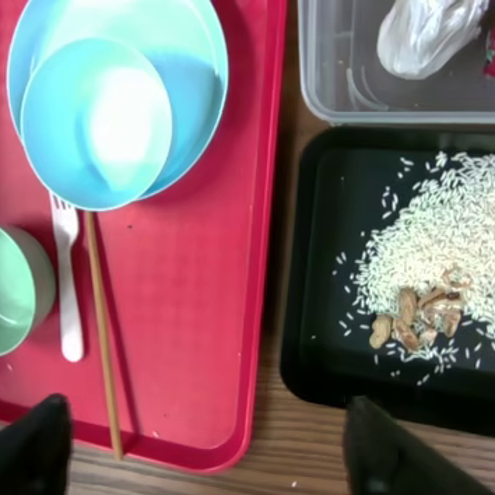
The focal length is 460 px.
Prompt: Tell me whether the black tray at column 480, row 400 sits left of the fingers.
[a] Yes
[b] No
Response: b

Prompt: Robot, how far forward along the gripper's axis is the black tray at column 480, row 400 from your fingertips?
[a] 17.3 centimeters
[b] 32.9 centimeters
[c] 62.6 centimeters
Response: a

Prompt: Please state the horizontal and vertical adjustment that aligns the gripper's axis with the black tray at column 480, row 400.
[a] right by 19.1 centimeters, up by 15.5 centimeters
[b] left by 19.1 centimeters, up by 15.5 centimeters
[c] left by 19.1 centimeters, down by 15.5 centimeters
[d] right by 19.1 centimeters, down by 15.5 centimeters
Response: d

